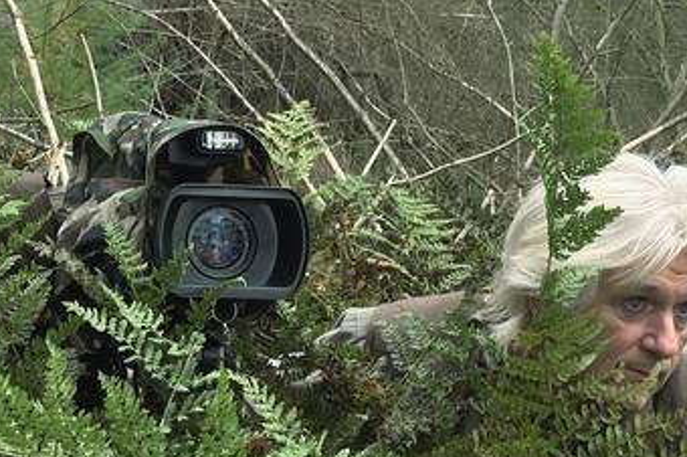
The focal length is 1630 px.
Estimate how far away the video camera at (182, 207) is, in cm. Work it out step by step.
Endpoints: (55, 207), (305, 207)
Physical size ≈ 29.0 cm
Size in pixels = 305 − 55 = 250 px
Depth = focal length × physical size / size in pixels = 1630 × 29.0 / 250 = 189.1 cm
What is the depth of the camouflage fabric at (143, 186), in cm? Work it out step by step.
Endpoints: (268, 153), (75, 396)
Physical size ≈ 37.0 cm
Size in pixels = √((268 − 75)² + (396 − 153)²) = 310 px
Depth = focal length × physical size / size in pixels = 1630 × 37.0 / 310 = 194.5 cm
